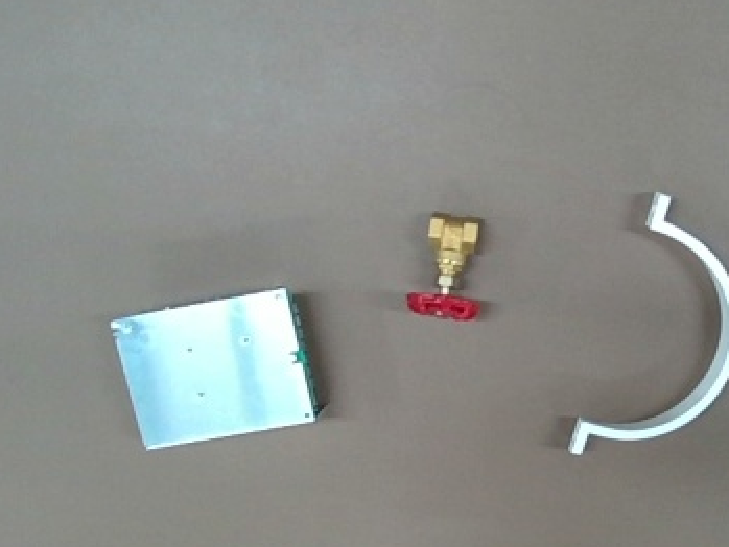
Q: What is the depth value of pixel (x=669, y=140)?
A. 39 centimeters
B. 56 centimeters
C. 78 centimeters
D. 110 centimeters
A: B. 56 centimeters
Q: whats closer to the camera pixel (x=531, y=46) or pixel (x=180, y=545)
A. pixel (x=531, y=46)
B. pixel (x=180, y=545)
A: A. pixel (x=531, y=46)
Q: Are the camera and pixel (x=297, y=226) more than 140 centimeters apart?
A. No
B. Yes
A: A. No
Q: Camera-to-pixel (x=199, y=293) range?
A. 7 centimeters
B. 31 centimeters
C. 63 centimeters
D. 15 centimeters
A: C. 63 centimeters
Q: Tell me the distance from the camera to pixel (x=606, y=19).
A. 27 centimeters
B. 39 centimeters
C. 55 centimeters
D. 79 centimeters
A: C. 55 centimeters
Q: What depth would a depth sensor at the camera report for pixel (x=416, y=310)?
A. 57 centimeters
B. 131 centimeters
C. 86 centimeters
A: A. 57 centimeters
